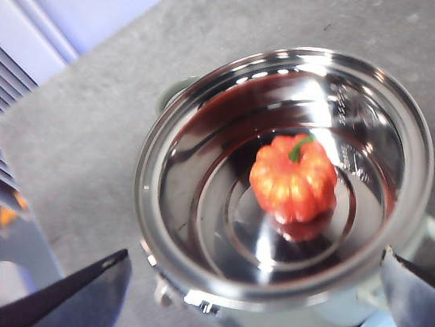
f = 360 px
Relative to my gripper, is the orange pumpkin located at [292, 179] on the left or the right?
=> Right
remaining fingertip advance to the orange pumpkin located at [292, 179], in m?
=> 0.175 m
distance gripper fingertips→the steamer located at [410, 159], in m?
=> 0.176 m
